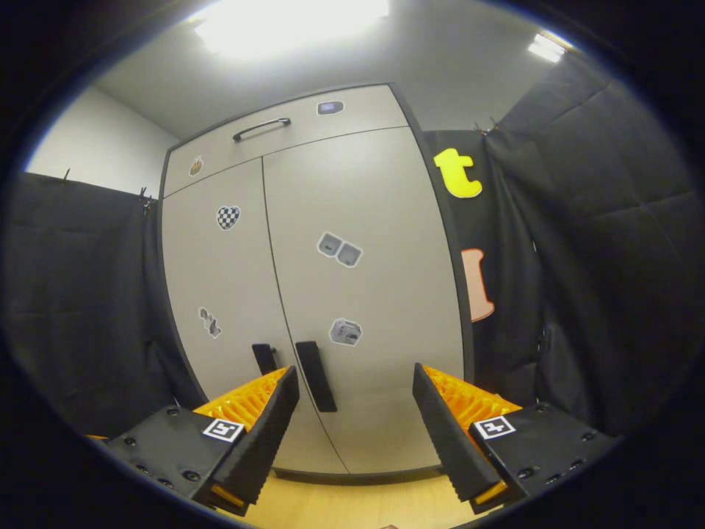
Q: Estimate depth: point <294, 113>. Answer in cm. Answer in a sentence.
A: The camera is 33.5 cm from point <294, 113>.
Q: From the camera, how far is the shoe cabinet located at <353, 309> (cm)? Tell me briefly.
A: Roughly 31.5 cm from the viewpoint.
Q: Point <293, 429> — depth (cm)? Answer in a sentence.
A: The camera is 32.8 cm from point <293, 429>.
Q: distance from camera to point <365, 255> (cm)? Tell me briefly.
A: Roughly 31.5 cm from the viewpoint.
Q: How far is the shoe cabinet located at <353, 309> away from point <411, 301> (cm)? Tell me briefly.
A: 8.0 cm or so.
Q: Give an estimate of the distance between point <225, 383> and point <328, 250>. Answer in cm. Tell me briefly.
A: Somewhere around 33.6 cm.
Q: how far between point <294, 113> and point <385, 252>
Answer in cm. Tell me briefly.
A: Approximately 32.8 cm.
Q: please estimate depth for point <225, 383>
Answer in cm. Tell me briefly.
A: Close to 33.4 cm.
